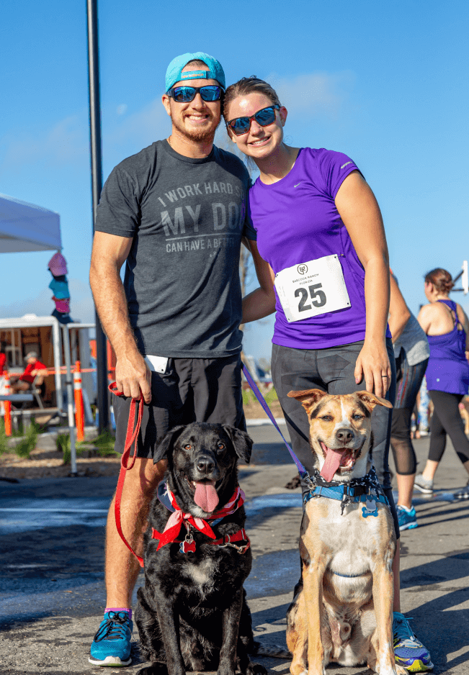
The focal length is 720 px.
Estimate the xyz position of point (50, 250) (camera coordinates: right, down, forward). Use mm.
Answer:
(-2250, -1073, 8807)

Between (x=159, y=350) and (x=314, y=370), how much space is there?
2.25ft

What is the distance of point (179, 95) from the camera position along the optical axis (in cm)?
322

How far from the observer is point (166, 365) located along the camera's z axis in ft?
10.4

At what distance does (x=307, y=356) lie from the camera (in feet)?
10.3

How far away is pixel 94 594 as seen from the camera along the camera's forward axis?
412 cm

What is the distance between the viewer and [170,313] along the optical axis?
320 centimetres

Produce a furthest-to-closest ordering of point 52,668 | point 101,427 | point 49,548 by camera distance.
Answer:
point 101,427 → point 49,548 → point 52,668

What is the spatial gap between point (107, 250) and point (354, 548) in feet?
5.38

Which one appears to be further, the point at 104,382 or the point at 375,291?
the point at 104,382

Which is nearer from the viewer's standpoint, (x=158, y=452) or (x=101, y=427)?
(x=158, y=452)

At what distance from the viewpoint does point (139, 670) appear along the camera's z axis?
291 cm

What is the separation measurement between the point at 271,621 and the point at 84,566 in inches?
67.4

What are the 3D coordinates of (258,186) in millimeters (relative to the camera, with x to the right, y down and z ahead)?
(110, -677, 3234)

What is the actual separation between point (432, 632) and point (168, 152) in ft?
8.36

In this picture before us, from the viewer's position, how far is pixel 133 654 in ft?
10.3

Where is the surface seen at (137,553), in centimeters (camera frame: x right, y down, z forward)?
(-44, 99, 328)

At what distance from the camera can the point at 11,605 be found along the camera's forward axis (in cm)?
388

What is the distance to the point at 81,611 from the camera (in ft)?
12.4

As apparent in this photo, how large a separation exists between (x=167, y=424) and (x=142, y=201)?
1.00m

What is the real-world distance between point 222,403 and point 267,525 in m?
3.19

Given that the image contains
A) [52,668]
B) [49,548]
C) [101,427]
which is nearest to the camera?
[52,668]
